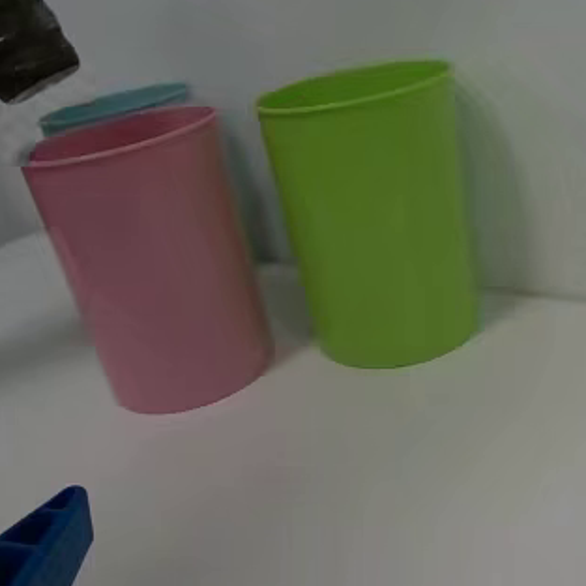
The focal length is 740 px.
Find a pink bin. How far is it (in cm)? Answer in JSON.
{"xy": [150, 259], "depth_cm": 54.4}
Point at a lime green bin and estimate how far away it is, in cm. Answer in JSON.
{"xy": [375, 212], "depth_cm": 52.9}
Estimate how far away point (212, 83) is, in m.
0.759
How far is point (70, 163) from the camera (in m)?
0.501
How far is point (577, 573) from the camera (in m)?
0.378
